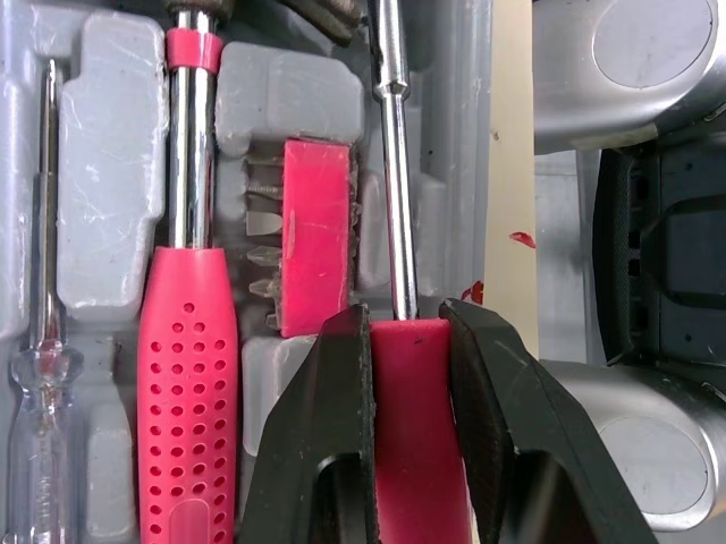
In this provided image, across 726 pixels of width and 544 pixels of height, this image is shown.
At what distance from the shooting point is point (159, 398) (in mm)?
95

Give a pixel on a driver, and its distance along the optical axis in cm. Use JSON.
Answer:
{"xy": [415, 431], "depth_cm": 8.5}

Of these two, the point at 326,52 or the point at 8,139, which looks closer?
the point at 8,139

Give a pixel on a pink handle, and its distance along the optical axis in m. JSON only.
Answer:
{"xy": [187, 384], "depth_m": 0.096}

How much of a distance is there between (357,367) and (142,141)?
0.224 ft

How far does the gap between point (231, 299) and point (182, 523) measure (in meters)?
0.050

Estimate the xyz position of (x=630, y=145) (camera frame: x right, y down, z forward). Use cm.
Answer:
(17.0, -8.1, 28.6)

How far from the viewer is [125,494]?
0.329 feet

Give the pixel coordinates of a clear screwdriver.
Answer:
(40,375)

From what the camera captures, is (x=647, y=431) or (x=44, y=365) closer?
(x=44, y=365)

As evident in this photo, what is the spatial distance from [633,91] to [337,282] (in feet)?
0.774

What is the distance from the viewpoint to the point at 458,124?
0.370 ft

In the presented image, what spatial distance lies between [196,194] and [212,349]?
3.5cm

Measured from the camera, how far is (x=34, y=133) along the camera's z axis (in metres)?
0.090

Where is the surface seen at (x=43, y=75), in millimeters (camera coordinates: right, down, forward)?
(-66, -40, 91)

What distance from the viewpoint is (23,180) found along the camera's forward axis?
9.0cm

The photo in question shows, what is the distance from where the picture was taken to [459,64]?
112mm

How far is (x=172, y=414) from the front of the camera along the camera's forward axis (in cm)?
9.6

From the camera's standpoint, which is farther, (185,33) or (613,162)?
(613,162)

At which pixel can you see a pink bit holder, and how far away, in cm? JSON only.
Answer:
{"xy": [314, 234], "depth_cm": 10.3}

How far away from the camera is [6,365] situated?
3.57 inches
